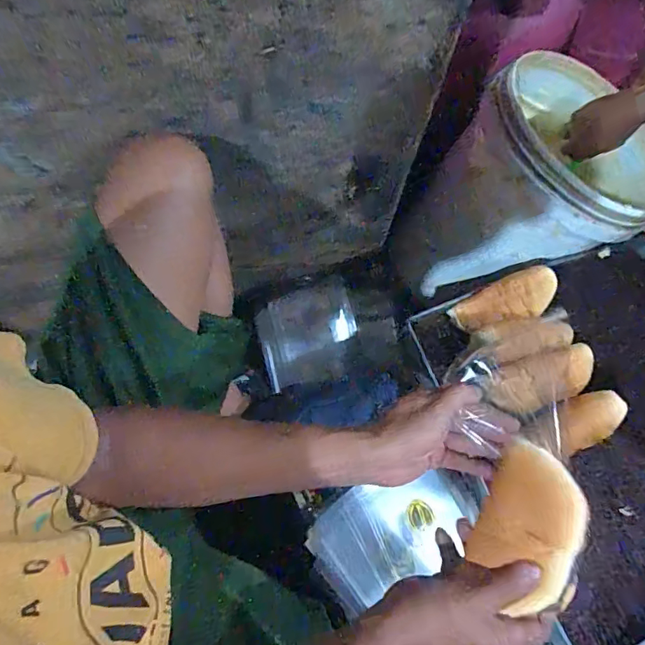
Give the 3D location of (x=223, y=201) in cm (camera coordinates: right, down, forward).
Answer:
(-14.2, -17.2, 68.8)

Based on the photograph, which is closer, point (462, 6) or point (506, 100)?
point (462, 6)

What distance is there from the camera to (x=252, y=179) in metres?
0.661

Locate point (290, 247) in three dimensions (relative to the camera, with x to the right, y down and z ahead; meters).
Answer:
(-0.053, -0.124, 0.796)

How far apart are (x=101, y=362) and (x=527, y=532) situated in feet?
1.373

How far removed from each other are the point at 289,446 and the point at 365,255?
483 mm

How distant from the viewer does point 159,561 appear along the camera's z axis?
1.332 feet

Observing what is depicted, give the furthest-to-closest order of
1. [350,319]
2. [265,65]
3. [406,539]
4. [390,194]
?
1. [350,319]
2. [390,194]
3. [406,539]
4. [265,65]

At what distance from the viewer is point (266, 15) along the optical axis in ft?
1.394

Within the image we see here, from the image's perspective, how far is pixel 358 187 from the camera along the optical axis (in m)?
0.706

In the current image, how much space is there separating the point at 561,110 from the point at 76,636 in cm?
96.8

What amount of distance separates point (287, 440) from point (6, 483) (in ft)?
0.684

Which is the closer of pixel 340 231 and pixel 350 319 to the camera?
pixel 340 231

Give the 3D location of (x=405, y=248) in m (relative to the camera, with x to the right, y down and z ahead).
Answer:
(0.139, -0.124, 0.819)

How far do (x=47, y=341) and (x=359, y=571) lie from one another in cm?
43.4

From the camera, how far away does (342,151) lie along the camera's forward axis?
25.21 inches

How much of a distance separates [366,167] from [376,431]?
409 millimetres

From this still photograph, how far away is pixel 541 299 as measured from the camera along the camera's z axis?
68.3cm

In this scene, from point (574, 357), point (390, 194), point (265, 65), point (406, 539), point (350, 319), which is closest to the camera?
point (265, 65)

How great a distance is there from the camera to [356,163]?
66.5 cm

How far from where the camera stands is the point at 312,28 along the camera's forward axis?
1.516ft

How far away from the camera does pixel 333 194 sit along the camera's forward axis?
2.334 feet

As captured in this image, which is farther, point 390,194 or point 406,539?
point 390,194
